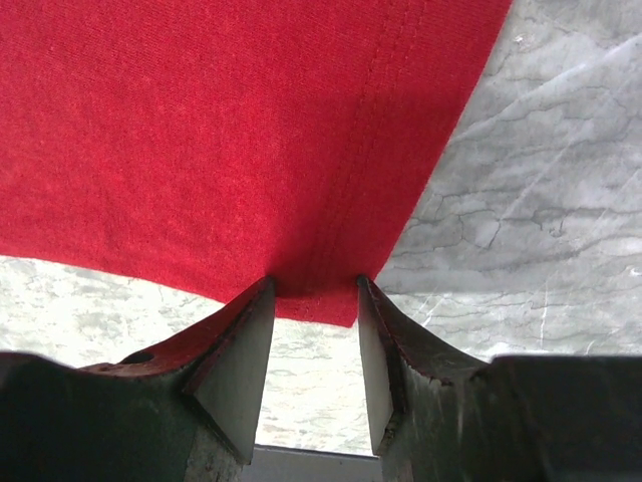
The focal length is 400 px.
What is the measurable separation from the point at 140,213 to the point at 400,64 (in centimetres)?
9.9

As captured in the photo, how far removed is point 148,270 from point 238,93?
0.287ft

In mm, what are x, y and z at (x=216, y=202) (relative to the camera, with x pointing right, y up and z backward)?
(-38, 12, -131)

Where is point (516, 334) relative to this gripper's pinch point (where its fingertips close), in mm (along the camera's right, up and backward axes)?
(81, -20, -9)

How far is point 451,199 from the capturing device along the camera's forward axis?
0.120m

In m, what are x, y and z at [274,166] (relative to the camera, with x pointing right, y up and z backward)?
(-0.016, 0.022, -0.118)

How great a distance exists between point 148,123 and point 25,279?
0.388ft

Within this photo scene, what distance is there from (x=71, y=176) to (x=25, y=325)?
0.124 meters

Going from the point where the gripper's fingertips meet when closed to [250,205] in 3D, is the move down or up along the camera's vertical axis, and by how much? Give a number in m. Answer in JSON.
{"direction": "up", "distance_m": 0.029}

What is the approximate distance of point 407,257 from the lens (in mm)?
138

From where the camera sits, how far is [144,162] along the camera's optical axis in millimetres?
124

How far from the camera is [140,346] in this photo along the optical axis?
204 mm

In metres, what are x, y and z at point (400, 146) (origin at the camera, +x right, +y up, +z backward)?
(0.020, 0.026, -0.109)

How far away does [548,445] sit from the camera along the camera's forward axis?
29 mm

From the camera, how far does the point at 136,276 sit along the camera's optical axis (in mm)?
161

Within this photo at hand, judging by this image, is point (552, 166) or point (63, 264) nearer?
point (552, 166)

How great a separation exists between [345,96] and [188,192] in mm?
62

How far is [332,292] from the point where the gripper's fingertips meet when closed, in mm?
8

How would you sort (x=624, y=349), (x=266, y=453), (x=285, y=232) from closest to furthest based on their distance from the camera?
1. (x=285, y=232)
2. (x=624, y=349)
3. (x=266, y=453)

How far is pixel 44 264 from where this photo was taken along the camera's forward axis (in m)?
0.168

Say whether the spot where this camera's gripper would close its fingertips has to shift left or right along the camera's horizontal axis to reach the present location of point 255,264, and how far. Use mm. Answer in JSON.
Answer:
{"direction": "left", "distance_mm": 22}

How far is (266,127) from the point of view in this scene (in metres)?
0.110

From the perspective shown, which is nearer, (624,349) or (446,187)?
(446,187)

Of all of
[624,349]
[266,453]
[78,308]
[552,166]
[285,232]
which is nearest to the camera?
[552,166]

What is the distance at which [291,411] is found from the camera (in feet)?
0.753

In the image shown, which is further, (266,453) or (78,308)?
(266,453)
